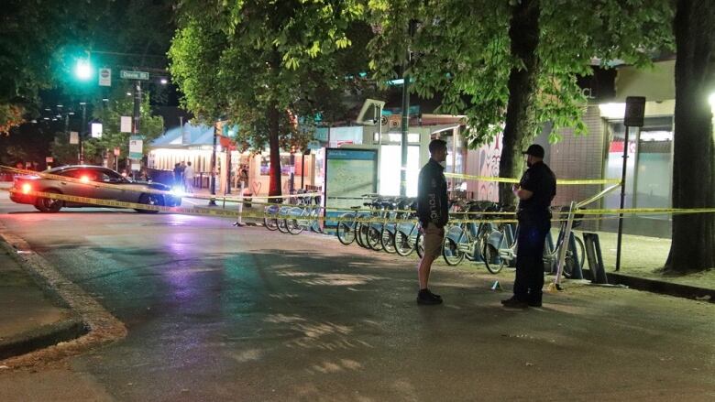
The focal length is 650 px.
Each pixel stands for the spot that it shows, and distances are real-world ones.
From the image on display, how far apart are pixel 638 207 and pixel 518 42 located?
7366 millimetres

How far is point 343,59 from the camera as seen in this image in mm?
23203

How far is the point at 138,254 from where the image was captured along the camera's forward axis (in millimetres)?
11875

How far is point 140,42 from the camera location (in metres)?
56.8

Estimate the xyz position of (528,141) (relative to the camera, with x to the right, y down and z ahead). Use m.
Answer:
(3.14, -1.09, 11.99)

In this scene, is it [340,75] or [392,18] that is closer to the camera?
[392,18]

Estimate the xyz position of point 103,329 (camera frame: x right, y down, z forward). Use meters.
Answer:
(-2.56, 1.29, 6.57)

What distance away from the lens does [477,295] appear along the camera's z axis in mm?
8703

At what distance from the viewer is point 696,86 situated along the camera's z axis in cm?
988

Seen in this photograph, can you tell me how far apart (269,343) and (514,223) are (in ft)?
21.5

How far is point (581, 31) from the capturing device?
10.7 meters

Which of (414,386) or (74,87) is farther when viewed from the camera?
(74,87)

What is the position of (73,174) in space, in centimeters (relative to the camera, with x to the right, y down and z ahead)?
(-908, -85, 2091)

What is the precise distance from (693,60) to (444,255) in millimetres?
4989

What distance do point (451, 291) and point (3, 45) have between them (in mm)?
8815

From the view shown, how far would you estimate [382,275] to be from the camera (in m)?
10.2

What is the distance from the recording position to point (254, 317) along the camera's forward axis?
712 cm

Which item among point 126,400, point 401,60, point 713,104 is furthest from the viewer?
point 713,104

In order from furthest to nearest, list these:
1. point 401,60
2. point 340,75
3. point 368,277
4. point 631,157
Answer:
point 340,75
point 631,157
point 401,60
point 368,277

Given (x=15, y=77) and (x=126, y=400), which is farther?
(x=15, y=77)

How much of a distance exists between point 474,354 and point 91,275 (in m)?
6.34

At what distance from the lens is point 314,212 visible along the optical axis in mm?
16578

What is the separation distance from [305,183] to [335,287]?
24771 mm
